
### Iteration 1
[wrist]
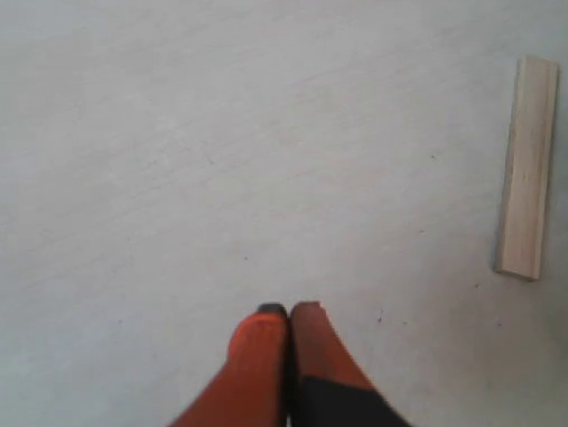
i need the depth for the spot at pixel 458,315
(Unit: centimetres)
22.8
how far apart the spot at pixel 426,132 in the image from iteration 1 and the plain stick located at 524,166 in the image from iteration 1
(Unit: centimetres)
4.5

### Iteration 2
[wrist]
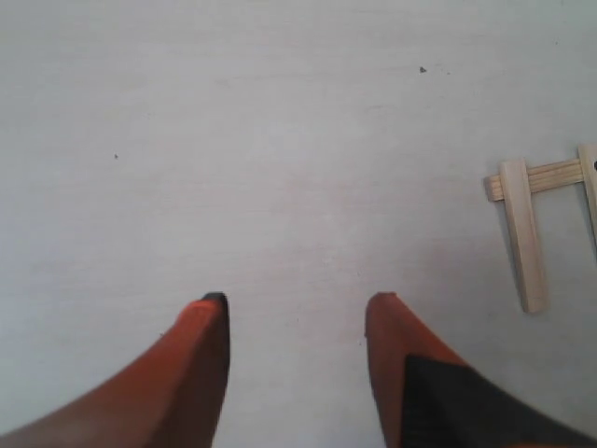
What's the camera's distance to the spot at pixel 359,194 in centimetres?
31.0
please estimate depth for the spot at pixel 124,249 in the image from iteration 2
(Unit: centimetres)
26.8
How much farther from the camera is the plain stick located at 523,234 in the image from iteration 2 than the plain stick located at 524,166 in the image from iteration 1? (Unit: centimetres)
8.6
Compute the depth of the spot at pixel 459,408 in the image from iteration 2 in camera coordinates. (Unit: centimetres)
6.9
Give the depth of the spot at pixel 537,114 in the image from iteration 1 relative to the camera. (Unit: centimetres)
25.3
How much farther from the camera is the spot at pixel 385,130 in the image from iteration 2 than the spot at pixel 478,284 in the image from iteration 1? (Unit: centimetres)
9.0
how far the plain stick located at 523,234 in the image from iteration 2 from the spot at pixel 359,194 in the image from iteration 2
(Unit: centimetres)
12.4
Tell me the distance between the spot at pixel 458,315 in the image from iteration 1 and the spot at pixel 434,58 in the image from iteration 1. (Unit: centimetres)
11.8
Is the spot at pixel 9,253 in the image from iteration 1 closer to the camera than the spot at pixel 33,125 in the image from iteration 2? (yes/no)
yes
